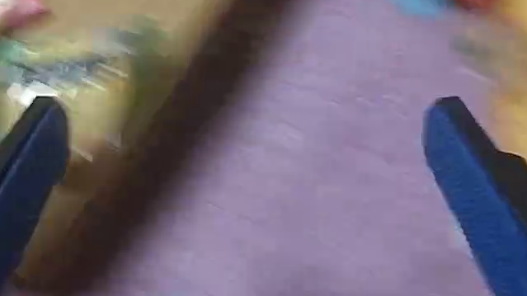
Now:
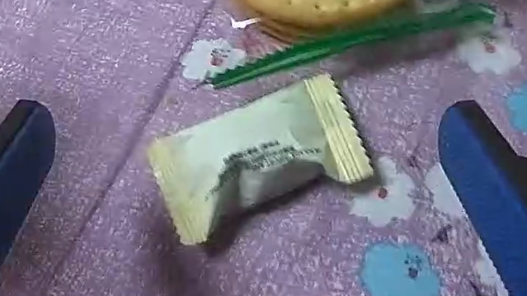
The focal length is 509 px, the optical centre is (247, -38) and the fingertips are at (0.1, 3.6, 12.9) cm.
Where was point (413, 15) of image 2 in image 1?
out of view
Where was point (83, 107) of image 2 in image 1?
[364, 286]
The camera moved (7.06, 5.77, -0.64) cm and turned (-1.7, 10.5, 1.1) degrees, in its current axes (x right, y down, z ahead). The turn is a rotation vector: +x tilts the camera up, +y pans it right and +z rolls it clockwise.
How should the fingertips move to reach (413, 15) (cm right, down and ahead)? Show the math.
Same point in image 1: out of view, so can't triangulate
Estimated depth ≈ 14.6 cm
Right of the camera ≈ 5.0 cm
Down from the camera ≈ 1.6 cm
Offset = (right, down, depth) - fingertips = (5.0, 1.6, 14.6) - (0.1, 3.6, 12.9) = (4.9, -2.0, 1.7) cm
Between the fingers? no
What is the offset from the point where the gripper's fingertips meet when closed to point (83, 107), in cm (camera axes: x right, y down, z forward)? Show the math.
Same point in image 1: (364, 286)
Lens distortion: too large to triangulate
Estimated depth ≈ 16.1 cm
Right of the camera ≈ -5.5 cm
Down from the camera ≈ 4.9 cm
Offset = (right, down, depth) - fingertips = (-5.5, 4.9, 16.1) - (0.1, 3.6, 12.9) = (-5.6, 1.3, 3.2) cm
Between the fingers? no
